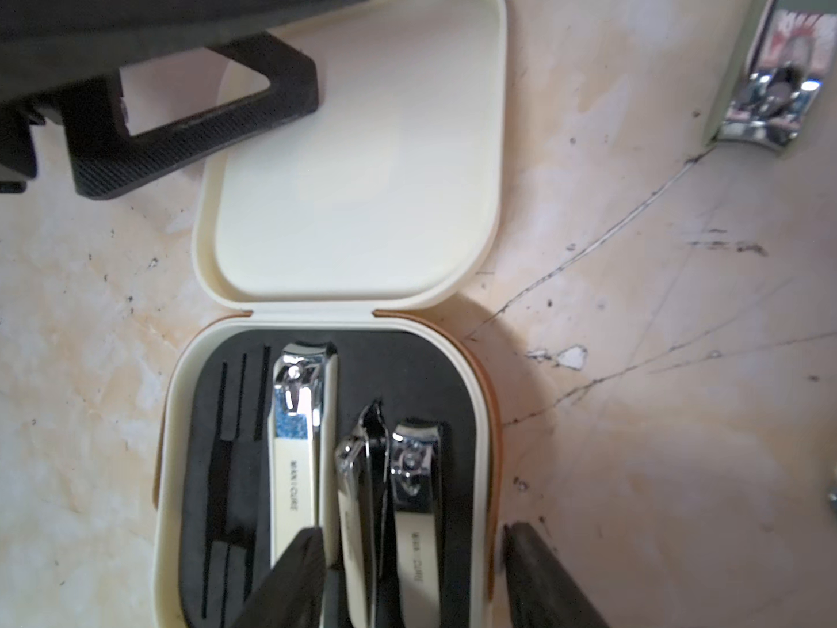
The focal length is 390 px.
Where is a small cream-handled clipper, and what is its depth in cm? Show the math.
Location: (304, 372)
Endpoints: (269, 454), (331, 453)
Size in pixels = √((331 - 269)² + (454 - 453)²) = 62 px
Physical size ≈ 1.8 cm
Distance from the camera = focal length · physical size / size in pixels = 390 · 1.8 / 62 = 11.3 cm
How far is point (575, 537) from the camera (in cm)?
10.2
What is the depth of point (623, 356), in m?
0.102
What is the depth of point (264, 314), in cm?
12.0
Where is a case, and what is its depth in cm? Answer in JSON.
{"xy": [346, 221], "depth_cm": 13.0}
